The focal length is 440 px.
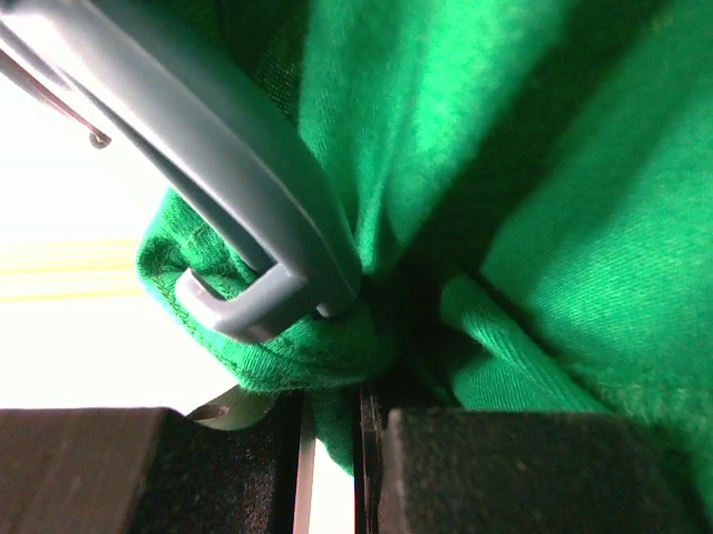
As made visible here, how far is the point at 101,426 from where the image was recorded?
0.032 meters

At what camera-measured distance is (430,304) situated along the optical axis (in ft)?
0.326

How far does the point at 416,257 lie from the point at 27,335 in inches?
22.93

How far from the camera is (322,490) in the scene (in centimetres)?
42.9

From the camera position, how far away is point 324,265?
0.227 ft

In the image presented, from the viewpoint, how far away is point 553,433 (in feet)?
0.105

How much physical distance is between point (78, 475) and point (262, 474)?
28 millimetres

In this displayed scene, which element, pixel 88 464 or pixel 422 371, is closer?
pixel 88 464

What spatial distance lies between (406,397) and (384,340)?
12mm

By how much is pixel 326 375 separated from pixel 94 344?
0.533 m

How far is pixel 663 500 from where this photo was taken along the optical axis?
0.096 ft

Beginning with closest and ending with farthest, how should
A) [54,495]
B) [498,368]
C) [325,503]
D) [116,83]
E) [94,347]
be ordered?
[54,495] < [116,83] < [498,368] < [325,503] < [94,347]

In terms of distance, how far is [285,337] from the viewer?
0.078 meters

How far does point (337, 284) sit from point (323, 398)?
0.112 ft

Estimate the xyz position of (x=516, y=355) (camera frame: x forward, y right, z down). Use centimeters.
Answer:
(8.3, 3.0, 1.6)

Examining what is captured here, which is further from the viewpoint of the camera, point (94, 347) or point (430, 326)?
point (94, 347)

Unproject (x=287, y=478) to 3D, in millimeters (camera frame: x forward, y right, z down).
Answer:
(71, -12, 34)

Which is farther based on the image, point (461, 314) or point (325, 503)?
point (325, 503)

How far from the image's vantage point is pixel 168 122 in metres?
0.054

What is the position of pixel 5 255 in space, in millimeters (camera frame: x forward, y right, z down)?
(560, -461, -23)

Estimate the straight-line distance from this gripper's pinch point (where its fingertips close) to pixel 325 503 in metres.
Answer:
0.344

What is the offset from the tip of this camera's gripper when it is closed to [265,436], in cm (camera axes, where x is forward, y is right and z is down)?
(-9.1, -0.5, 0.3)

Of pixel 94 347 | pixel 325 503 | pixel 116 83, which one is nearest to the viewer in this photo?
pixel 116 83

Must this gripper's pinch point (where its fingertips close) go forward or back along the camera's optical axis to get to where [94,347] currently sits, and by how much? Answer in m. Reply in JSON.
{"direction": "forward", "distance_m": 0.359}

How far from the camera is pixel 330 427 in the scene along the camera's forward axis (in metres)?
0.101

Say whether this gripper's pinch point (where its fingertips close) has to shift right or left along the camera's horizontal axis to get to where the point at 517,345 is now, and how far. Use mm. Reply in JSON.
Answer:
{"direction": "right", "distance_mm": 37}
